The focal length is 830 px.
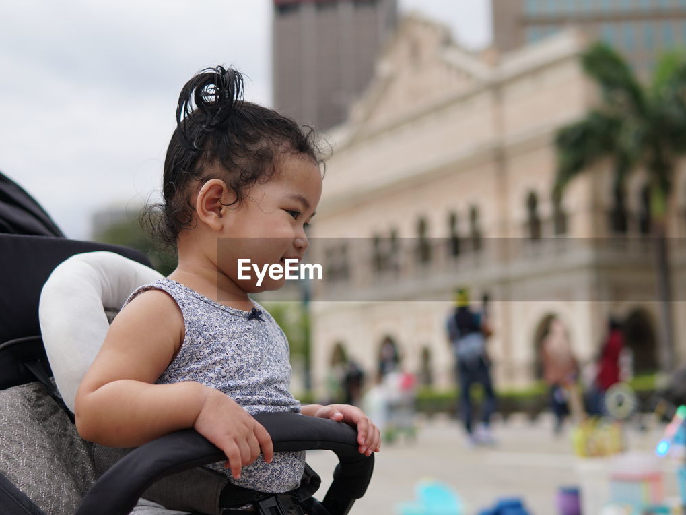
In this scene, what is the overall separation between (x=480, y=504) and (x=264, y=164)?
175 inches

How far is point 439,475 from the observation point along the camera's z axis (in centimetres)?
672

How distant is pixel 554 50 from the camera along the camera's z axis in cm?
2613

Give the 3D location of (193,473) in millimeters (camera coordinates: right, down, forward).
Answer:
(-238, 344, 1321)

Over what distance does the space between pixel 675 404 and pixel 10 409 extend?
254 inches

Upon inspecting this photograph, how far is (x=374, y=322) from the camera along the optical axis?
1288 inches

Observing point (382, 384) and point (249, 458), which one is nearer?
point (249, 458)

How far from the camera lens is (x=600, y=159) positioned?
21045mm

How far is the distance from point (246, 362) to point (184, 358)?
107 millimetres

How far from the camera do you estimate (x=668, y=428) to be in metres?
3.36

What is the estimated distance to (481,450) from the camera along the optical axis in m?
8.72

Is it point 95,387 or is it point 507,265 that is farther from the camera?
point 507,265

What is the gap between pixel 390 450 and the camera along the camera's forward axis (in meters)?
9.30

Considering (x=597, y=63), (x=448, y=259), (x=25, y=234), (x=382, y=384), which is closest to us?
(x=25, y=234)

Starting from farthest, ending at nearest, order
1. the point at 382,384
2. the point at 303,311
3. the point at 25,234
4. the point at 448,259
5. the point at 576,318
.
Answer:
the point at 303,311 > the point at 448,259 > the point at 576,318 > the point at 382,384 > the point at 25,234

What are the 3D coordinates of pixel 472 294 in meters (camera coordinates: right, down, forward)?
(4.47, 1.27, 28.77)

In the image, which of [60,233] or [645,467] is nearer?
[60,233]

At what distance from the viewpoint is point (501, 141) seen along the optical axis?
27288 mm

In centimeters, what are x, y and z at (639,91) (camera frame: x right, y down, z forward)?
(726, -406, 2038)

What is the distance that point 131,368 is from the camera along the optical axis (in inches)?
50.8

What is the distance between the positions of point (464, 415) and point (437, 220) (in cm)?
2078

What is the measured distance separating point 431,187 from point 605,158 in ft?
29.8

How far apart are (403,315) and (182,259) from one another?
29.9 m
